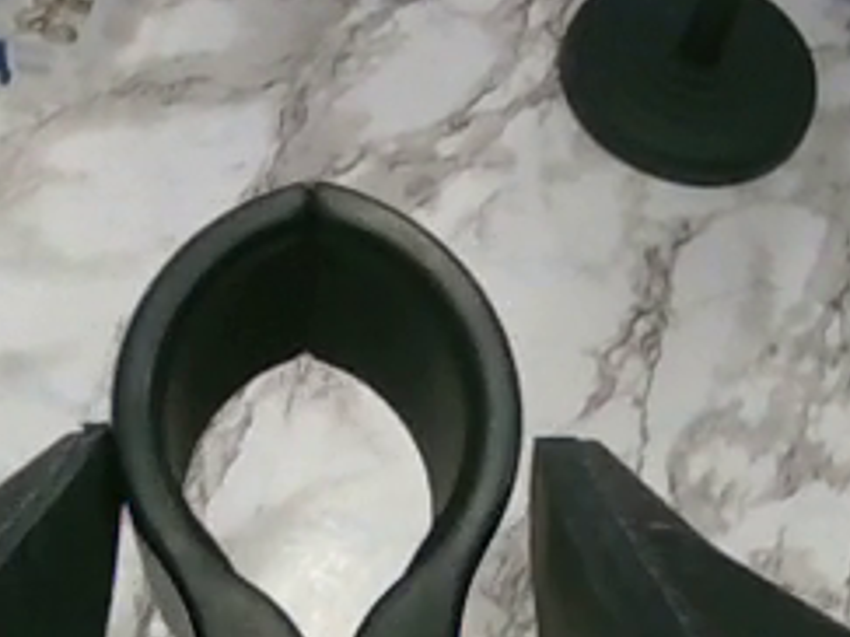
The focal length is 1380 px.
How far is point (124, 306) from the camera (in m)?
0.505
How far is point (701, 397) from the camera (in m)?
0.514
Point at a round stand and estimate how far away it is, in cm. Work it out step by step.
Position in the image: (701, 127)
Endpoints: (561, 77), (813, 77)
Apparent size = 813 − 561 = 252 px
True size ≈ 10.9 cm
Distance from the camera = focal length × true size / apparent size = 1380 × 10.9 / 252 = 59.7 cm
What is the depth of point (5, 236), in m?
0.514
